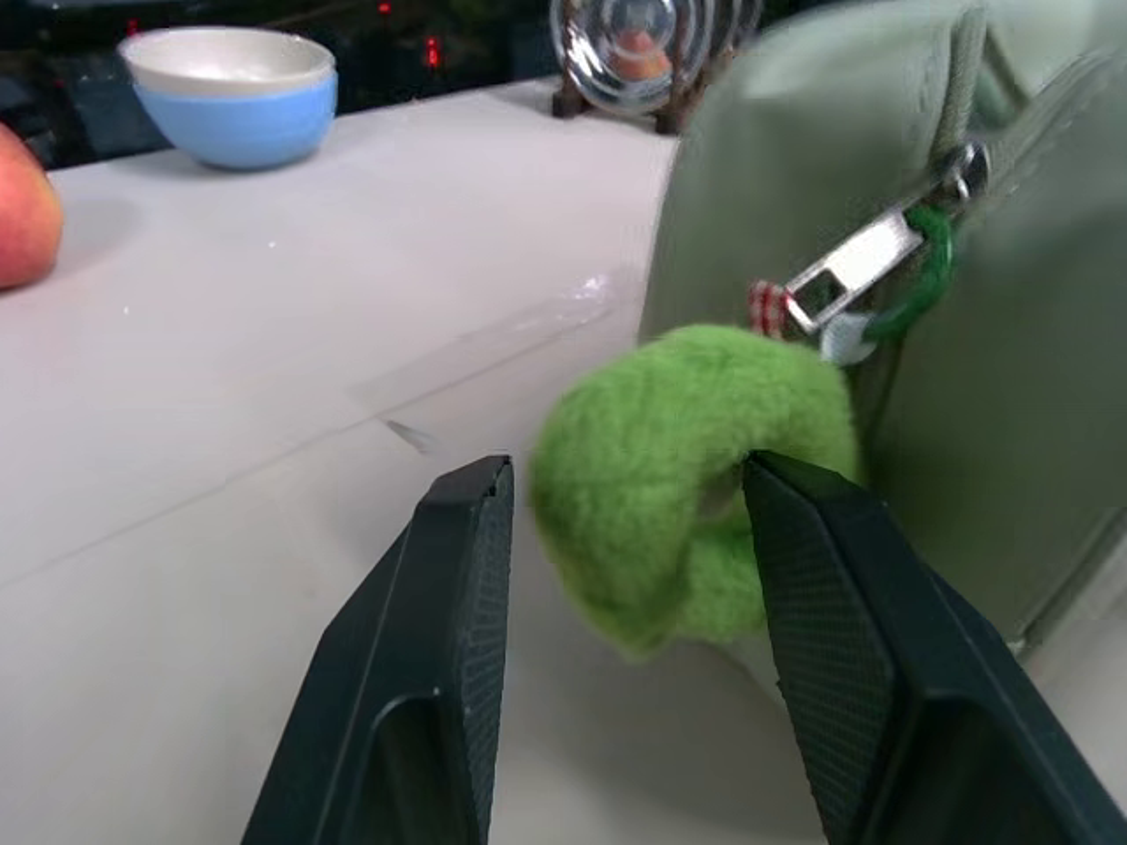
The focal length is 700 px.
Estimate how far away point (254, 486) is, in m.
0.245
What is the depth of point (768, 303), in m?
0.107
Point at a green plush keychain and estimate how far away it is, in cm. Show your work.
Position in the image: (696, 484)
Edge pixels: (588, 622), (776, 339)
Size in the image = sqrt((776 - 588)**2 + (622 - 339)**2) = 340 px
Physical size ~ 4.9 cm
Depth = focal length * physical size / size in the image = 700 * 4.9 / 340 = 10.1 cm
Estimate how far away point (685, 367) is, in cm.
9.2
